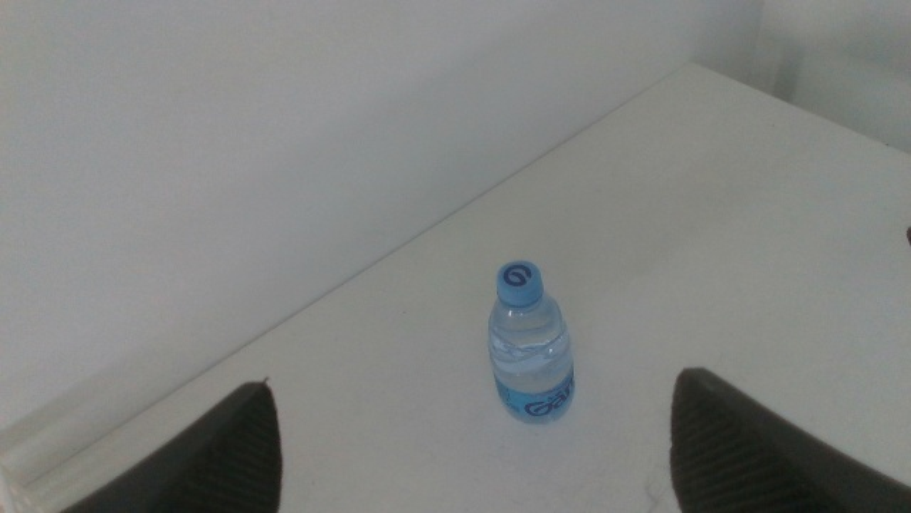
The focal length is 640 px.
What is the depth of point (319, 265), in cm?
67.4
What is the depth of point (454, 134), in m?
0.68
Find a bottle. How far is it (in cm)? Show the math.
Location: (527, 327)
Endpoints: (488, 350), (568, 334)
Size in pixels = √((568 − 488)² + (350 − 334)²) = 82 px
Physical size ≈ 6.2 cm
Distance = focal length × physical size ÷ size in pixels = 640 × 6.2 ÷ 82 = 48.4 cm
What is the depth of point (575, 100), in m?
0.77
